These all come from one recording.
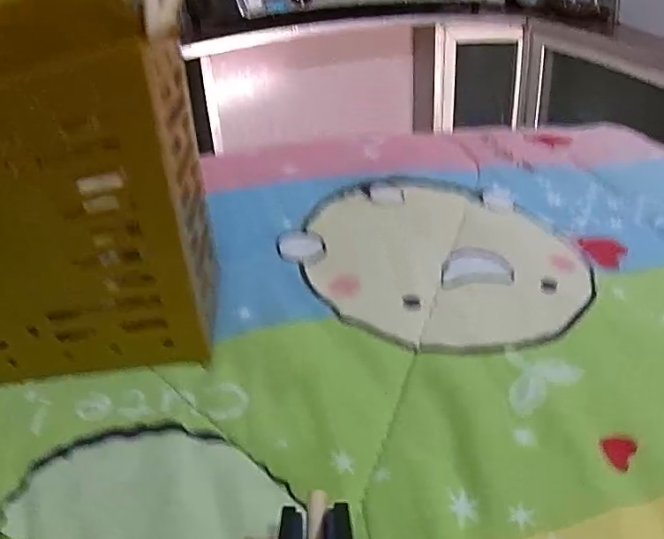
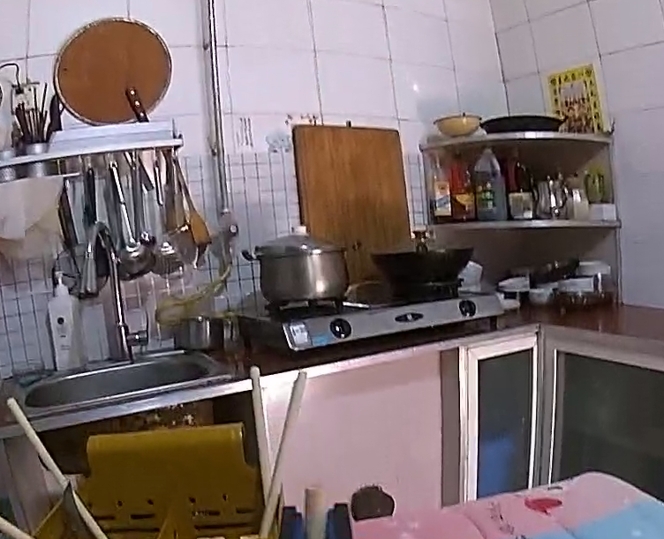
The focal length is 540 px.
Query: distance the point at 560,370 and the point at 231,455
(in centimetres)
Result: Approximately 143.5 cm
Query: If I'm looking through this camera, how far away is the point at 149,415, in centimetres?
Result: Approximately 110.7 cm
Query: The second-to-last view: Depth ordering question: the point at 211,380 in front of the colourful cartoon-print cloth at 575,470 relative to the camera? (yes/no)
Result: No
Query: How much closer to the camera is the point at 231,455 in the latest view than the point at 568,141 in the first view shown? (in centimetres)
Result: 6.2 cm
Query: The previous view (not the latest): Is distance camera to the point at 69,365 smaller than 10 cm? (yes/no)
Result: No
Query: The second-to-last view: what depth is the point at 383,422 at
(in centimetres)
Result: Approximately 18.1 cm
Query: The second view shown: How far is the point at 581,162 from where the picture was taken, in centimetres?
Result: Approximately 196.0 cm
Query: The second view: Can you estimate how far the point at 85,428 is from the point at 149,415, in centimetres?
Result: Approximately 14.9 cm
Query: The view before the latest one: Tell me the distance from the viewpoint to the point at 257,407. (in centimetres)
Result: Approximately 19.1 cm
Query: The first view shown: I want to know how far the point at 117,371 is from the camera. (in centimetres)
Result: Approximately 21.3 cm
